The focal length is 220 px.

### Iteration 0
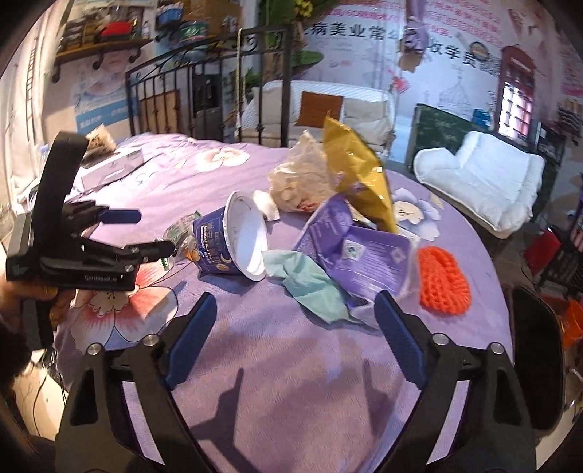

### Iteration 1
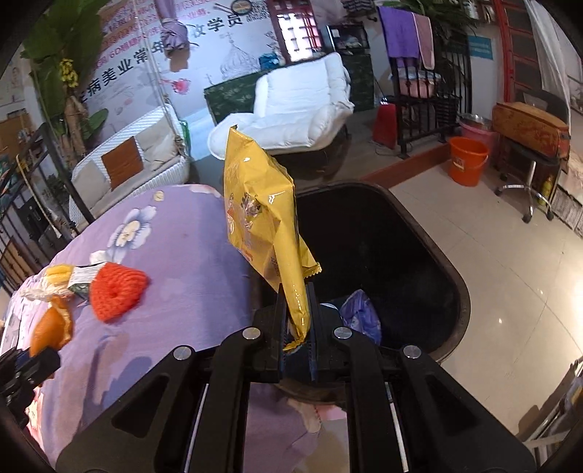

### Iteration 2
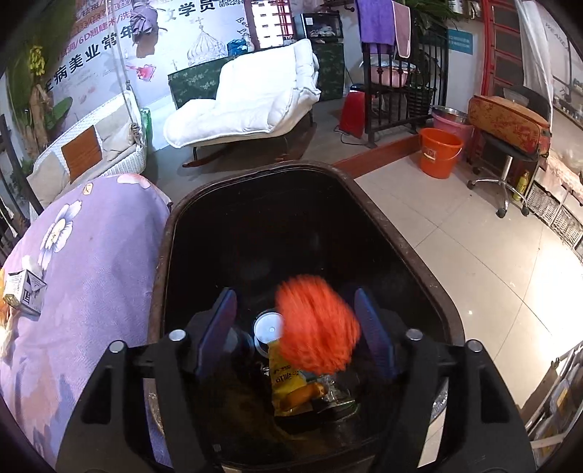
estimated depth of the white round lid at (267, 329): 15 inches
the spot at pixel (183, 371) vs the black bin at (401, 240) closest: The spot at pixel (183, 371)
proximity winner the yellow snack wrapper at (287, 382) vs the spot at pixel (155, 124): The yellow snack wrapper at (287, 382)
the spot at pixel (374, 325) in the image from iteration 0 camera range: 6 inches
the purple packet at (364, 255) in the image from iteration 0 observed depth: 7 inches
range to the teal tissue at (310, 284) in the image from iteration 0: 8 inches
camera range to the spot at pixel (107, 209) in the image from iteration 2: 8 inches
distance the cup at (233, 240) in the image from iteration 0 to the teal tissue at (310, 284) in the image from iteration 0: 3 inches
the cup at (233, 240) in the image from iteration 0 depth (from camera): 8 inches
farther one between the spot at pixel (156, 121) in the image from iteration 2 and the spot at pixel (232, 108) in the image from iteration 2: The spot at pixel (156, 121) in the image from iteration 2
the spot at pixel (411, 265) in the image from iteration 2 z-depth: 6 inches
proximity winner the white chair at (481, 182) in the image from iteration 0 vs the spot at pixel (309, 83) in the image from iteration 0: The white chair at (481, 182) in the image from iteration 0
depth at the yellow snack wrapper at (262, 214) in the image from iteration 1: 5 inches
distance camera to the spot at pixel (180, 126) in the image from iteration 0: 43 inches
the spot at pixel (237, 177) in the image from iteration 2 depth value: 10 inches
